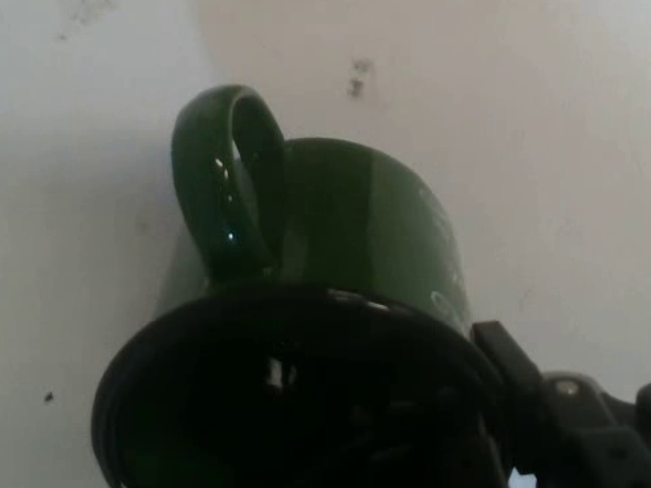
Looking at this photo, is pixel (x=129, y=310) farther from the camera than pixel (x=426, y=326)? yes
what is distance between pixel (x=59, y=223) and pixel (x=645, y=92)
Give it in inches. 9.5in
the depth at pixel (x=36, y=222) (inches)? 13.5in
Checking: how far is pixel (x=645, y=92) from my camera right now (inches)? 11.9in
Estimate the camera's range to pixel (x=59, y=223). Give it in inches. 13.4in
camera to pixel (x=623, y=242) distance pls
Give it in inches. 12.3in
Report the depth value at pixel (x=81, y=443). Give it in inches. 14.1in
